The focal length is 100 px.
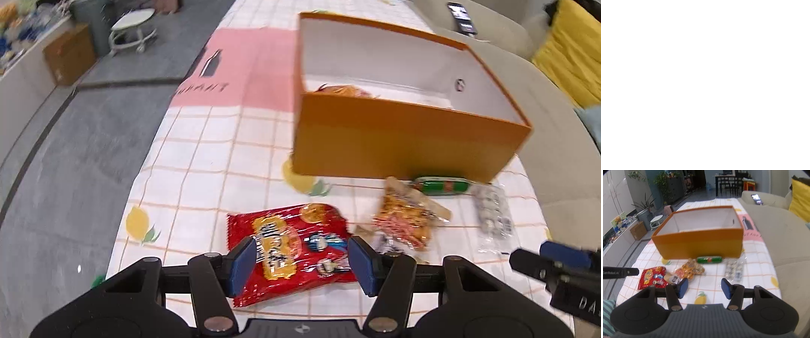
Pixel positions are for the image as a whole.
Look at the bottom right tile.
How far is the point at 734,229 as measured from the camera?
9.51 inches

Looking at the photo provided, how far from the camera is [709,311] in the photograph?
0.052 meters

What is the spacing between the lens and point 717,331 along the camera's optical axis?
36mm

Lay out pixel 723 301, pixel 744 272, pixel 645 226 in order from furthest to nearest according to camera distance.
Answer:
pixel 645 226 → pixel 744 272 → pixel 723 301

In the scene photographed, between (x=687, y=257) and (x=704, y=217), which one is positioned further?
(x=704, y=217)

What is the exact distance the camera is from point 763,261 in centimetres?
29.0

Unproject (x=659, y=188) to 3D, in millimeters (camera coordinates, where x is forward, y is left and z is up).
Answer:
(2141, 1382, 2089)

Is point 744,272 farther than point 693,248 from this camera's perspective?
No

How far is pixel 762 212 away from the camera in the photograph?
1.877 feet

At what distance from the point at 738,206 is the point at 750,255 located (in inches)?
22.11

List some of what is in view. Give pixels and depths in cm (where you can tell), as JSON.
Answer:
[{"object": "beige sofa", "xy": [781, 237], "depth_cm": 36.7}, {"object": "green sausage", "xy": [709, 259], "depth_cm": 30.7}, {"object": "orange-yellow clear packet", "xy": [689, 270]}, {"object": "orange box", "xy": [698, 243], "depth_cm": 28.8}, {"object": "red snack bag", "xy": [653, 277], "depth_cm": 28.0}, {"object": "phone", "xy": [757, 200], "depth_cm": 72.6}]

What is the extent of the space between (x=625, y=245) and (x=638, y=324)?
178.7 cm

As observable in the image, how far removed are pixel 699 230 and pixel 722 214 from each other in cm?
22.5

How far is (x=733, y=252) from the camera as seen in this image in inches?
11.91

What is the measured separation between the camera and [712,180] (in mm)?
3685

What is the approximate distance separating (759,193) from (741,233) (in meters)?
0.985

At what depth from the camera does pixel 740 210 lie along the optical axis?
62.0 centimetres

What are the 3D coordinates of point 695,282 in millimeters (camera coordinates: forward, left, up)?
(279, 28, -76)
